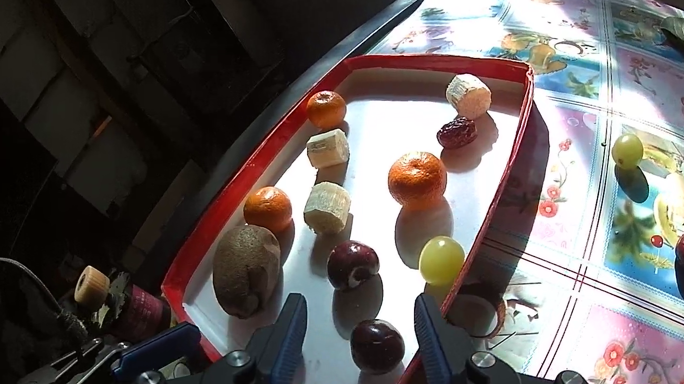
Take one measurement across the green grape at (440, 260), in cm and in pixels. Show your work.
Physical size ≈ 2.6 cm
Endpoints: (427, 283), (453, 239)
Apparent size = √((453 - 427)² + (283 - 239)²) = 51 px
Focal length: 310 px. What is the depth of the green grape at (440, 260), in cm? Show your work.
Depth = focal length × physical size / apparent size = 310 × 2.6 / 51 = 15.8 cm
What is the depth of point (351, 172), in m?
0.237
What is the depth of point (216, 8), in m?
1.247
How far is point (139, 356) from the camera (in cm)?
12.3
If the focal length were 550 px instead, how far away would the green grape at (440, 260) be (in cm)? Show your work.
Depth = focal length × physical size / apparent size = 550 × 2.6 / 51 = 28.0 cm
